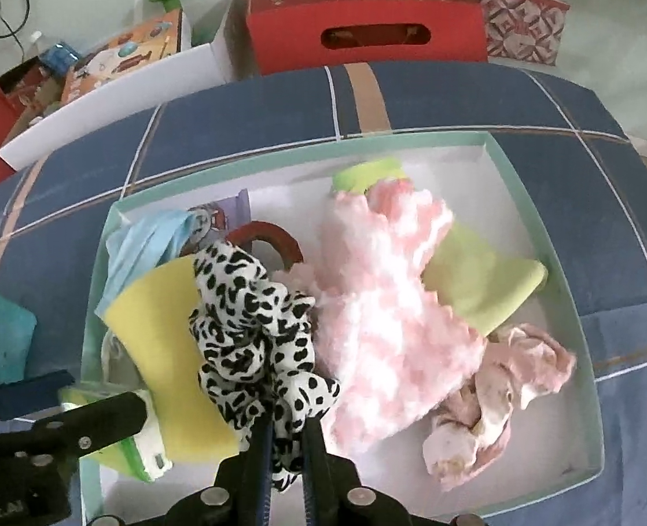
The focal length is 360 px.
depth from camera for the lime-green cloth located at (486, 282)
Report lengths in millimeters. 189 millimeters
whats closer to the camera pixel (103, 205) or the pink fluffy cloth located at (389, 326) The pink fluffy cloth located at (389, 326)
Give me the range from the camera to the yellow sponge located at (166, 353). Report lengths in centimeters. 15.0 centimeters
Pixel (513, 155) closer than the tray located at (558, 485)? No
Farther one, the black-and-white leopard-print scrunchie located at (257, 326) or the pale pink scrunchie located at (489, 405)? The pale pink scrunchie
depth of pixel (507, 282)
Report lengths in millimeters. 185 millimeters
